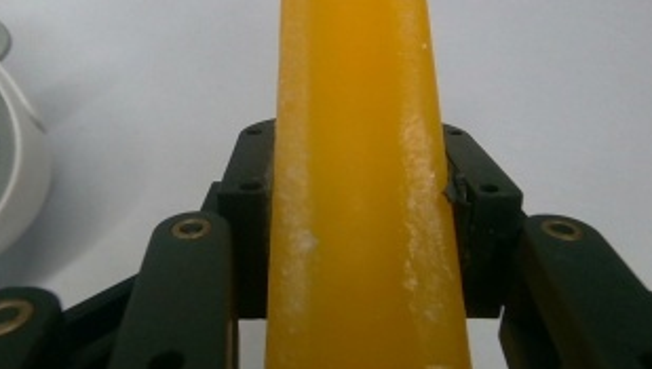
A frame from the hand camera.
<question>What is the Euclidean distance between the surface at (x=77, y=142) and the surface at (x=326, y=332)? Reply in plain English.</question>
<answer>About 17.8 centimetres apart.</answer>
<question>Which is nearer to us in this shot, the surface at (x=326, y=332) or the surface at (x=602, y=148)? Reply in plain English.</question>
<answer>The nearer one is the surface at (x=326, y=332).</answer>
<question>If you stretched a string from the surface at (x=125, y=20) straight to the surface at (x=121, y=39), how long would it be? Reply in plain English.</question>
<answer>Around 1.1 centimetres, point to point.</answer>
<question>the surface at (x=311, y=182) further than 13 centimetres from cam</question>
<answer>No</answer>
<question>quick check: the surface at (x=125, y=20) or the surface at (x=416, y=220) closer to cam? Reply in plain English.</question>
<answer>The surface at (x=416, y=220), I think.</answer>
<question>i need the depth for the surface at (x=121, y=39)
Reply in plain English.</question>
<answer>Close to 21.9 centimetres.</answer>
<question>Given 36 centimetres, is the surface at (x=77, y=142) nearer the camera than that?</question>
<answer>Yes</answer>
